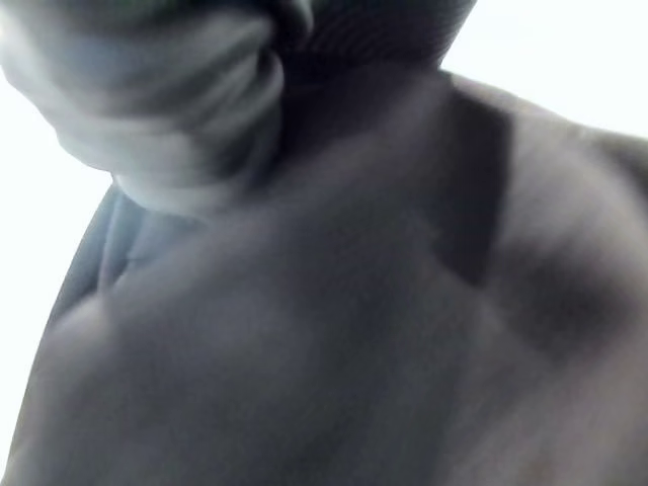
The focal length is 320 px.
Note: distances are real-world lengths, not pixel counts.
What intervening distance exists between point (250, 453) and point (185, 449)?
0.062 feet

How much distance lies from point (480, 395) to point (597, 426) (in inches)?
1.19

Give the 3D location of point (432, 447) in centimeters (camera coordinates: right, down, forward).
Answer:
(3.6, 5.5, 9.3)

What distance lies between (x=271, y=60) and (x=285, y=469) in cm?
10.2

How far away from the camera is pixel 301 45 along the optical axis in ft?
0.243

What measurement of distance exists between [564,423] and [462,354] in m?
0.031

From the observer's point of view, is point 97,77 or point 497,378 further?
point 497,378

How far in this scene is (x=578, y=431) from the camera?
0.089 meters

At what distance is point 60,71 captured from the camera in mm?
68

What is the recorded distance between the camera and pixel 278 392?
10.1 cm

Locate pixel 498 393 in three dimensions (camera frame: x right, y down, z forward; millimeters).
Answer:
(59, 42, 99)

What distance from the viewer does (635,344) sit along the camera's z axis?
98 mm

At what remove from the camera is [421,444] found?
94 millimetres

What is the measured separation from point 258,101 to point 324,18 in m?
0.041

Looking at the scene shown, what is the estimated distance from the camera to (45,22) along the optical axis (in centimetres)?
8.1

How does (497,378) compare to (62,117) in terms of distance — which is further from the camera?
(497,378)

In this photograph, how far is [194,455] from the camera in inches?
3.60

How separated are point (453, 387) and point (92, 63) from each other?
12.9 cm

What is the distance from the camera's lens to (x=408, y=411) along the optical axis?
99 mm

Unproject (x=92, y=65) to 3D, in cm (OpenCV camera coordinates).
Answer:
(-4.6, -4.1, 6.9)
